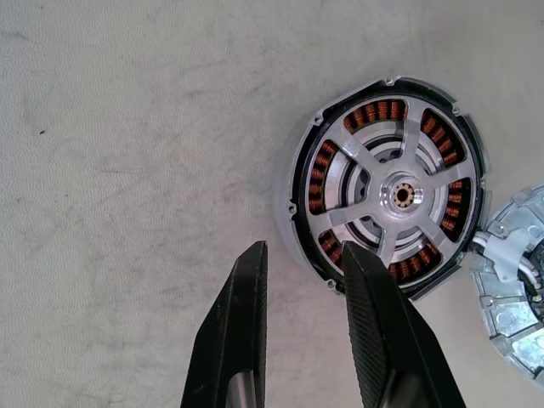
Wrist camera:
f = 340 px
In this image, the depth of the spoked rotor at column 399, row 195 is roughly 0.132 meters.
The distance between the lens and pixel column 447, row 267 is 0.138 meters.
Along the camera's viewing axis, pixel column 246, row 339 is 0.064 meters out.
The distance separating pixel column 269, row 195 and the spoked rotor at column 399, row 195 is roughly 0.053 meters.
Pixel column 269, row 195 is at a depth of 0.146 meters.
